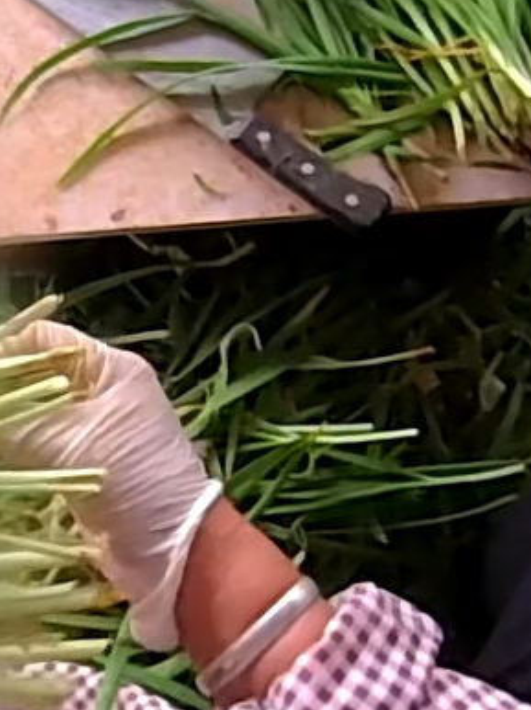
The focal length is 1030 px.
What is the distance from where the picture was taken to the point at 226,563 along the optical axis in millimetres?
419

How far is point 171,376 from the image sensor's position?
2.140ft

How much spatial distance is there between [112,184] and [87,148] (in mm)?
29

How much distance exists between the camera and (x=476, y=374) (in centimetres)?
73.6

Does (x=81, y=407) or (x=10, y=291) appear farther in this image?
(x=10, y=291)

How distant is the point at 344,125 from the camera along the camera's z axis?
62.4 cm

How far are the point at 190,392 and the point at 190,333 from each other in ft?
0.168

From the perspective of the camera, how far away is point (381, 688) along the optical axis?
1.286 feet

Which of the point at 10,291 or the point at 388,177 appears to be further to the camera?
the point at 10,291

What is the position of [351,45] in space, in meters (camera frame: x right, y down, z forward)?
(0.054, -0.191, 0.625)

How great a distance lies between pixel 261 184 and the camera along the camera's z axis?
24.12 inches

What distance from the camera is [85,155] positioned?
0.610 m

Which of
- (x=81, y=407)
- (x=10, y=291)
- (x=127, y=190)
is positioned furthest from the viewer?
(x=10, y=291)

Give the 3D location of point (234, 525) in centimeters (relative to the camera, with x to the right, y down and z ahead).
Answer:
(-1.3, 6.7, 42.2)

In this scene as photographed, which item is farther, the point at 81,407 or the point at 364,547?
the point at 364,547

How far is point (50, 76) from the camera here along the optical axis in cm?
61.7

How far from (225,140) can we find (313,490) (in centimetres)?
21.7

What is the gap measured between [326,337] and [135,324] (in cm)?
12.7

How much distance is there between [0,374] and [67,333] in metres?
0.039

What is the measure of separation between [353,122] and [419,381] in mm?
183

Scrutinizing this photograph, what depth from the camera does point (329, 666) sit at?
391 millimetres

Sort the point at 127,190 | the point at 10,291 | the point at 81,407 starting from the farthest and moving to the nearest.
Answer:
the point at 10,291 > the point at 127,190 > the point at 81,407

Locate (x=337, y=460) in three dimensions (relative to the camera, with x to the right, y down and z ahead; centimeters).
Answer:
(4.3, 6.3, 64.8)
